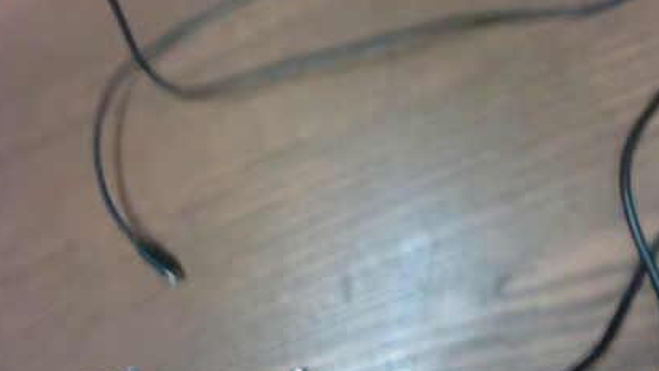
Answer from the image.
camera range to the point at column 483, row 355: 25 cm
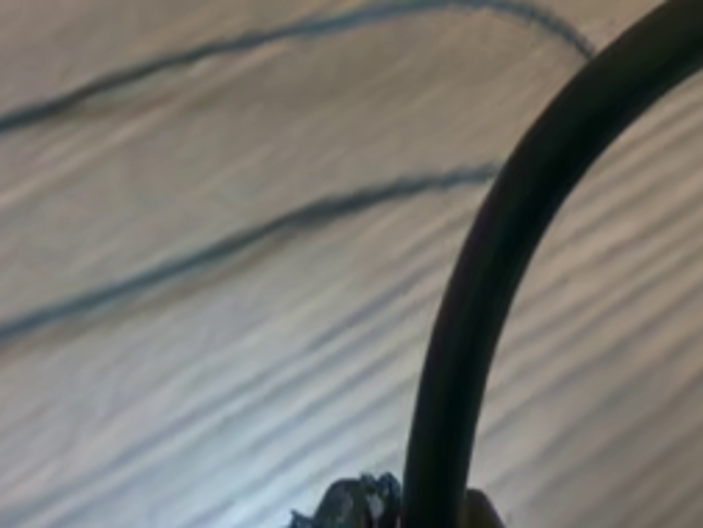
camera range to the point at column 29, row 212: 29 cm
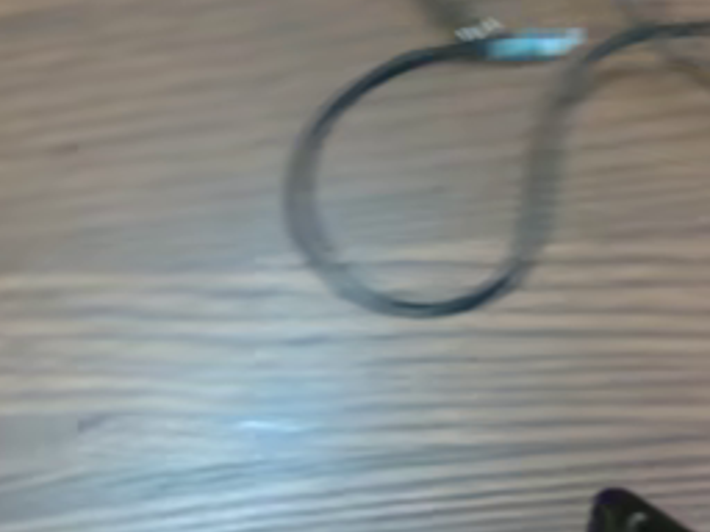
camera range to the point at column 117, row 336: 33 cm
